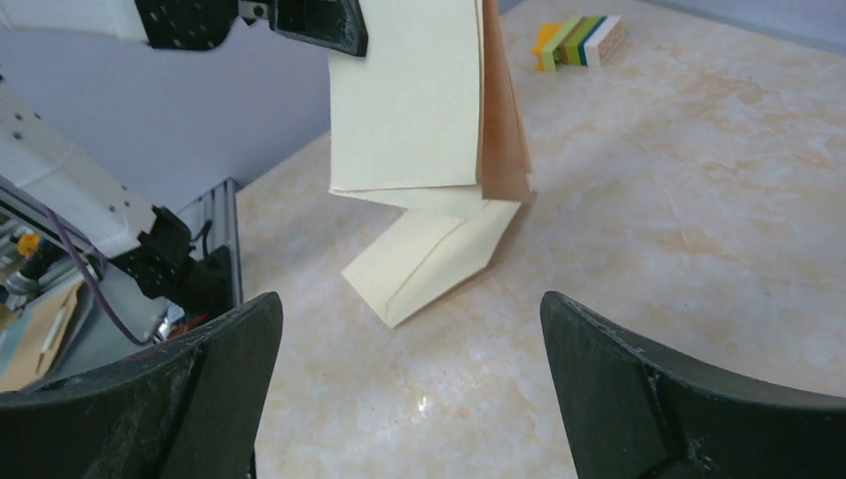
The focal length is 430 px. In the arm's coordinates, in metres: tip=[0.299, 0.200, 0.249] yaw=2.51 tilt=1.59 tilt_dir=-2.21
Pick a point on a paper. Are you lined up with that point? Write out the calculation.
Paper: pixel (433, 249)
Where the gripper would land, going straight down: (541, 469)
Error right in the image ≈ -0.080 m
Error up in the image ≈ 0.239 m
Image right, in the arm's axes = (cos(yaw), sin(yaw)) = (cos(2.51), sin(2.51)) = (-0.807, 0.590)
Image up, in the arm's axes = (-sin(yaw), cos(yaw)) = (-0.590, -0.807)
Move = error right * image right + error up * image up = -0.080 * (-0.807, 0.590) + 0.239 * (-0.590, -0.807) = (-0.076, -0.240) m
Target = tip + move = (0.299, 0.200) + (-0.076, -0.240) = (0.223, -0.040) m
Length of the move = sqrt((-0.076)^2 + (-0.240)^2) = 0.252 m
Lined up (within 0.02 m)? 0.252 >= 0.02, so no
